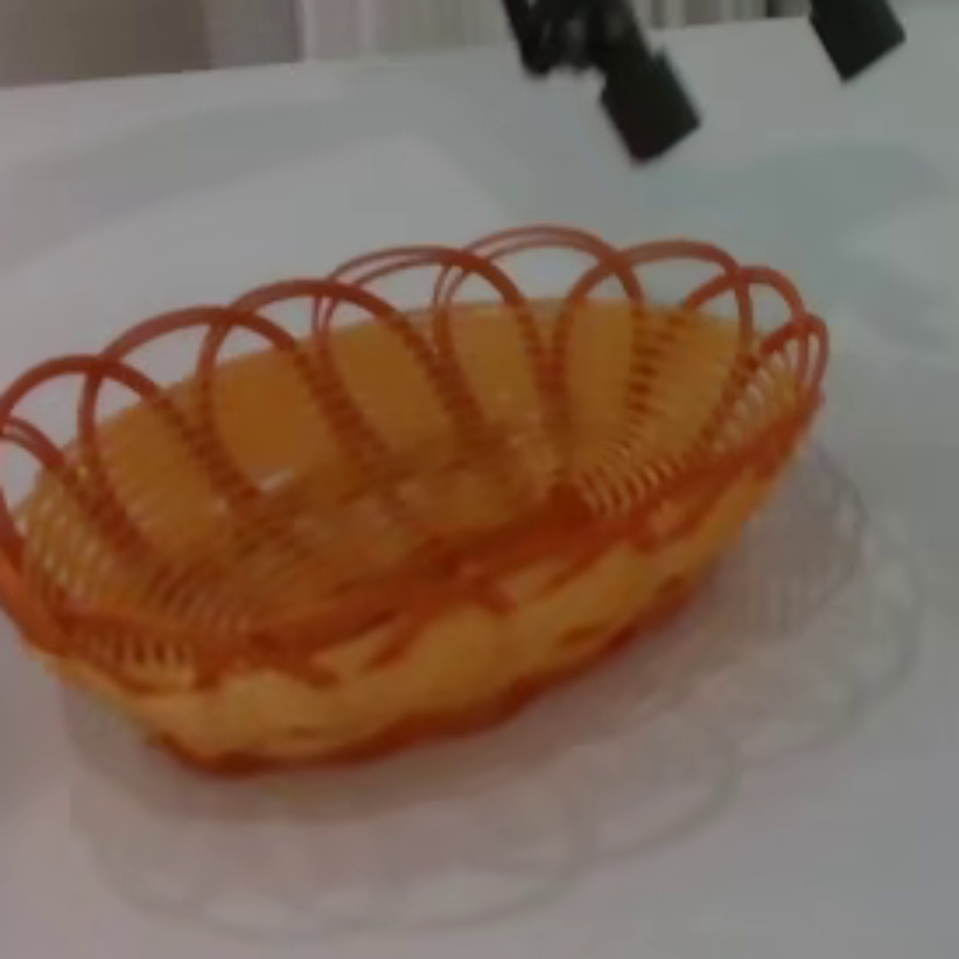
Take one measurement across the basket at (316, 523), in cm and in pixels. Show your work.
Actual size ≈ 15.5 cm
Edge pixels: (7, 613), (824, 376)
Size in pixels = √((824 - 7)² + (613 - 376)²) = 851 px
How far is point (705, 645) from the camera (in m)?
0.399
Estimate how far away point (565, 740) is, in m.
0.371
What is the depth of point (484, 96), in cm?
73.3
